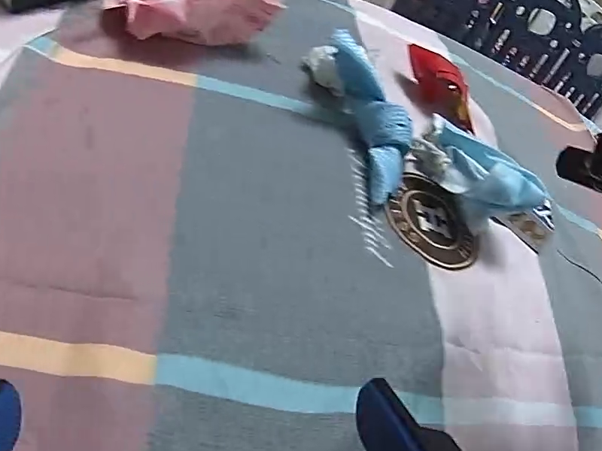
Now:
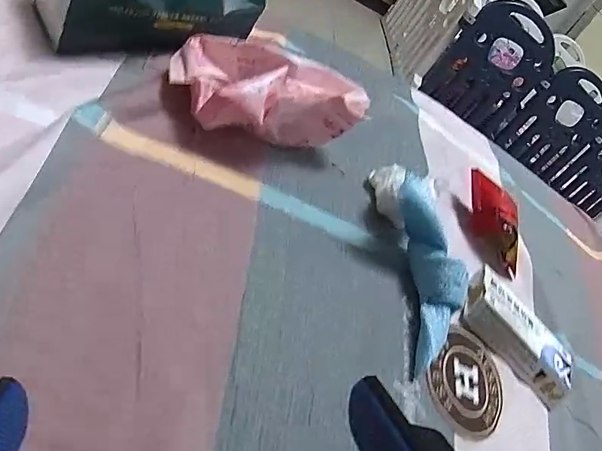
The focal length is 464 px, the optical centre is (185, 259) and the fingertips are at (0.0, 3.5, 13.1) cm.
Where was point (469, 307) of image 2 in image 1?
[425, 155]
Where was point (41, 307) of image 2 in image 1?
[8, 184]
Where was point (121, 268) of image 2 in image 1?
[74, 148]
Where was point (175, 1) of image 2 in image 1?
out of view
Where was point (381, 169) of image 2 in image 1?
[314, 50]
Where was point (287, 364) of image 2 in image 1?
[236, 204]
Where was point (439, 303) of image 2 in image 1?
[384, 144]
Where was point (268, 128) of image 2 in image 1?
[195, 29]
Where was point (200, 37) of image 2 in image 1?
out of view
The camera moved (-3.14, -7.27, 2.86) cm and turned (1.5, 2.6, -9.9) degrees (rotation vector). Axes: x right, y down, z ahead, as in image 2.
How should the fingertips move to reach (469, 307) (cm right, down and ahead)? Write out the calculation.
Same point in image 1: (425, 155)
Lens distortion: too large to triangulate
Depth ≈ 27.9 cm
Right of the camera ≈ 19.9 cm
Down from the camera ≈ 3.4 cm
From the fingertips = (right, down, depth) − fingertips = (19.9, 3.4, 27.9) − (0.0, 3.5, 13.1) = (19.9, -0.1, 14.8) cm
Would the fingertips close on that exact spot? no
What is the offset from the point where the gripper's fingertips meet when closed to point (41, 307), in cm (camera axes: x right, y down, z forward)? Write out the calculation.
Same point in image 1: (8, 184)
Lens distortion: too large to triangulate
Depth ≈ 19.6 cm
Right of the camera ≈ -6.4 cm
Down from the camera ≈ 2.1 cm
From the fingertips = (right, down, depth) − fingertips = (-6.4, 2.1, 19.6) − (0.0, 3.5, 13.1) = (-6.4, -1.4, 6.5) cm
Would the fingertips close on that exact spot? no
